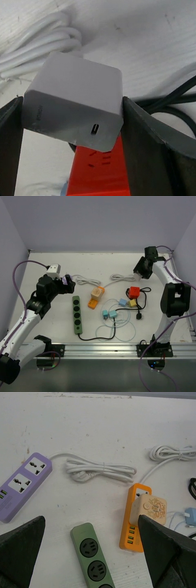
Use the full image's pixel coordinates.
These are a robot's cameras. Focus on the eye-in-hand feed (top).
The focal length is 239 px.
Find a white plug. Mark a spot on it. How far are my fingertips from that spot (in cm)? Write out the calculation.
Where the fingertips would meet: pixel (72, 103), depth ≈ 14.9 cm
White plug: pixel (76, 88), depth ≈ 13.3 cm
Ahead = object depth − fingertip depth = 13.3 − 14.9 = -1.6 cm
Right of the fingertips ≈ 0.2 cm
Down from the fingertips ≈ -1.0 cm
Total distance = √(ahead² + right² + down²) = √((-1.6)² + 0.2² + (-1.0)²) = 1.9 cm
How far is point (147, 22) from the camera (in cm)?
20.5
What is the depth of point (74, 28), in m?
0.217
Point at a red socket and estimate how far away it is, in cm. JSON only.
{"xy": [100, 180], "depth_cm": 19.6}
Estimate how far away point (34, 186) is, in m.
0.330
